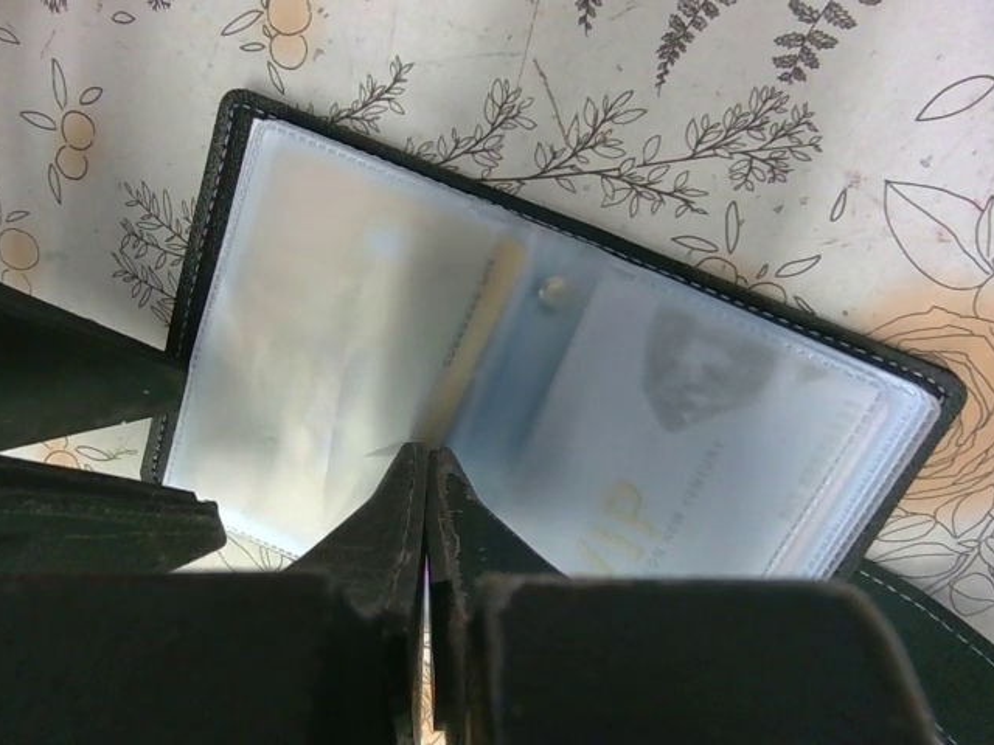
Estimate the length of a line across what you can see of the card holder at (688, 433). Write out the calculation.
Physical size ≈ 15.8 cm
Edge pixels: (180, 287), (859, 555)
Size in pixels = √((859 − 180)² + (555 − 287)²) = 730 px
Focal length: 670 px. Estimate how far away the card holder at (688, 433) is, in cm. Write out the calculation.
Depth = focal length × physical size / size in pixels = 670 × 15.8 / 730 = 14.5 cm
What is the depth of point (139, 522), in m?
0.12
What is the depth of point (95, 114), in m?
0.16
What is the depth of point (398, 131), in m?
0.14
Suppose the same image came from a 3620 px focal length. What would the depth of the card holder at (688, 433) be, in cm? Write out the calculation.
Depth = focal length × physical size / size in pixels = 3620 × 15.8 / 730 = 78.4 cm
